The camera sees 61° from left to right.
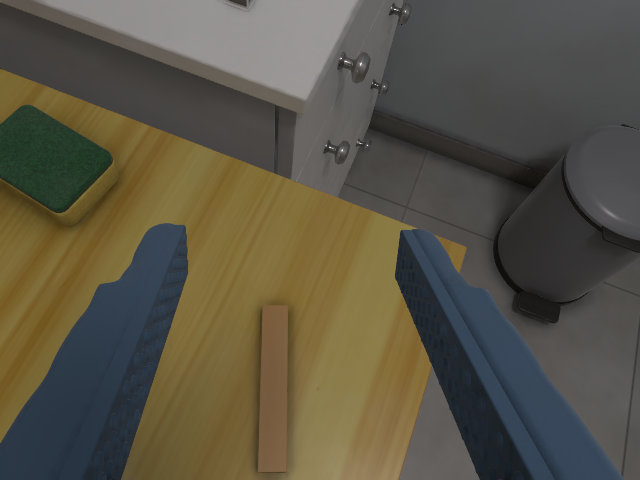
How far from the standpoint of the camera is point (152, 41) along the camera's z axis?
1.497 feet

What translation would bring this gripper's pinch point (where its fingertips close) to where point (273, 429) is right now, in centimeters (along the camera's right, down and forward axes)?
(-2.5, 13.0, 21.3)

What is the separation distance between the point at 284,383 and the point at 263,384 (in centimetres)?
1.5

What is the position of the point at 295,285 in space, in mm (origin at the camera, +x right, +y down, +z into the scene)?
(-20, 37, 437)

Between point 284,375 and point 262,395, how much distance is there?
0.02m

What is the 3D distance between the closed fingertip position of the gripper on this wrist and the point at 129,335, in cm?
6.9

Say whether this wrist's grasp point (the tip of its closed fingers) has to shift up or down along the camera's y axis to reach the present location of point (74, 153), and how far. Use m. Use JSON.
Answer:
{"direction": "up", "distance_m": 0.073}

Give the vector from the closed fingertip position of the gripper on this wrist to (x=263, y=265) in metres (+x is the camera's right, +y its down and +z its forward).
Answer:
(-0.038, 0.017, 0.274)

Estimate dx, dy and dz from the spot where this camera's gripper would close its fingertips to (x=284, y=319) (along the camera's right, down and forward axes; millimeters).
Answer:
(-19, 58, 248)

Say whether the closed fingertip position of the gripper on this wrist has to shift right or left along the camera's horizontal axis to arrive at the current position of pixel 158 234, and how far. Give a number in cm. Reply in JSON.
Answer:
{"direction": "left", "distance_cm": 3.7}

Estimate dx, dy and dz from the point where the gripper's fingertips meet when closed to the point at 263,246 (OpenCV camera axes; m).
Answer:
(-0.039, 0.002, 0.281)

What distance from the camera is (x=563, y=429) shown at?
8.9 cm

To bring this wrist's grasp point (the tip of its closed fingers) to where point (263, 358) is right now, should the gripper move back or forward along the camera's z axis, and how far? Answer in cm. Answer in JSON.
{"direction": "forward", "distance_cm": 23.3}

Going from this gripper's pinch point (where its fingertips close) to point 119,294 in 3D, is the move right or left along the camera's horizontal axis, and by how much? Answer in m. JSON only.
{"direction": "left", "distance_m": 0.037}

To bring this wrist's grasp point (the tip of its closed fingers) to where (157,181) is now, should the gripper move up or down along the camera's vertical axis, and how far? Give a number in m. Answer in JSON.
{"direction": "up", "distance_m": 0.054}

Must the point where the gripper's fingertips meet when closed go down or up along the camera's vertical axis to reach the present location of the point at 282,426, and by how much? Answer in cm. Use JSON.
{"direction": "down", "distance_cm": 12.9}

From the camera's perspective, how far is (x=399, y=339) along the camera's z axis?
0.42 m

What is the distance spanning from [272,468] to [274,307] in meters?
0.12

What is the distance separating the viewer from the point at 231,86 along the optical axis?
0.47 meters

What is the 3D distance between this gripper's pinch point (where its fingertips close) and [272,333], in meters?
0.25
